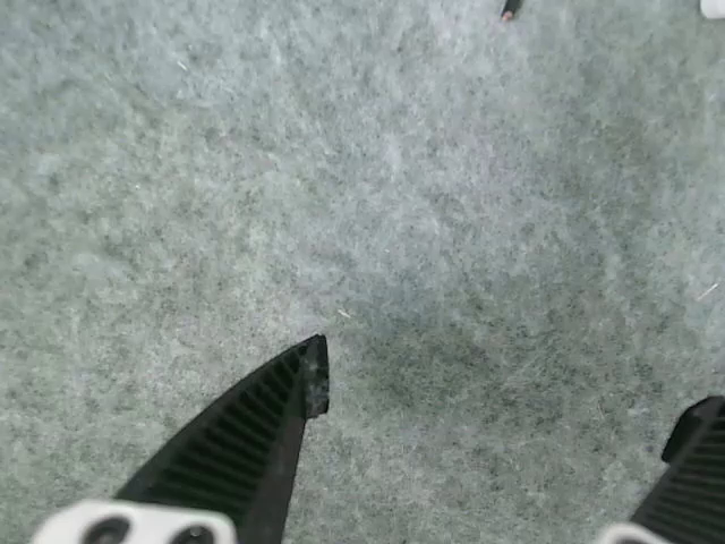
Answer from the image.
Q1. If I'm looking through this camera, how far away is pixel (39, 309)? Measure in cm.
A1. 13.7 centimeters

Q2. Tell me if pixel (437, 478) is farther away than pixel (356, 113). (Y/N)
A2. Y

Q3. Is pixel (599, 390) in excess of 20 centimeters from the lens? (Y/N)
A3. N

Q4. Okay, how far behind pixel (676, 25) does pixel (373, 524) sit? Measure in cm.
A4. 2.2 centimeters

Q5. Camera distance of pixel (348, 418)? Measure in cm.
A5. 15.2 centimeters

Q6. How long would a straight line from pixel (373, 524) to pixel (356, 113) be? Measure in cm.
A6. 12.3 centimeters

Q7. what's the real distance pixel (676, 25) to pixel (599, 390)
Measure in cm.
A7. 10.6 centimeters

